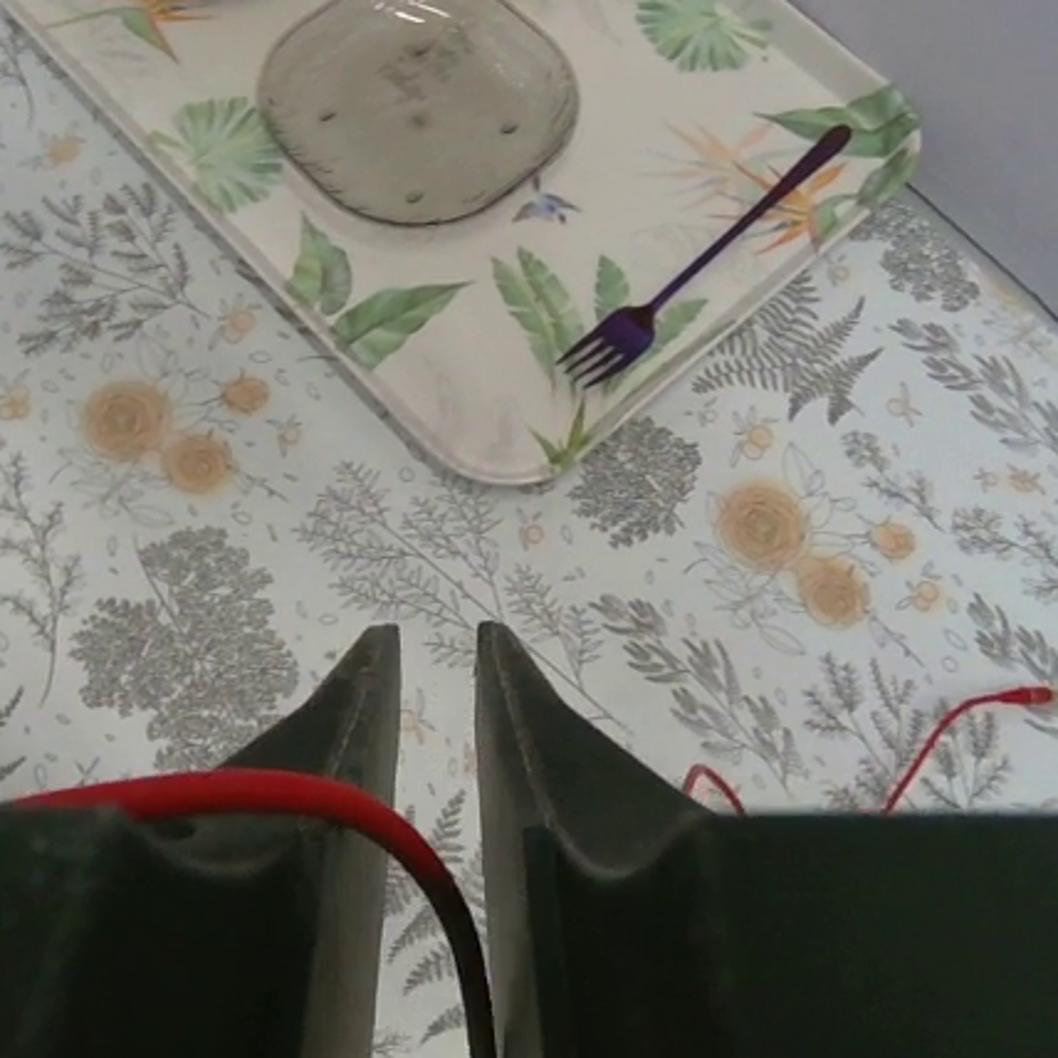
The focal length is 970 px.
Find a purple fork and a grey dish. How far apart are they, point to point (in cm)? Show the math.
Purple fork: at (624, 337), depth ≈ 44.8 cm
Grey dish: at (414, 97), depth ≈ 48.9 cm
Gap across the image ≈ 16.2 cm
Depth gap = 48.9 − 44.8 = 4.1 cm
Straight-line distance = √(gap across the image² + depth gap²) = √(16.2² + 4.1²) = 16.7 cm
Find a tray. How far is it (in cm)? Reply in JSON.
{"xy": [705, 77], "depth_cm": 50.1}
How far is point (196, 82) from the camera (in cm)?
49.5
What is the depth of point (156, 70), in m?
0.499
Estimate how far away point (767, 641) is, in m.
0.411
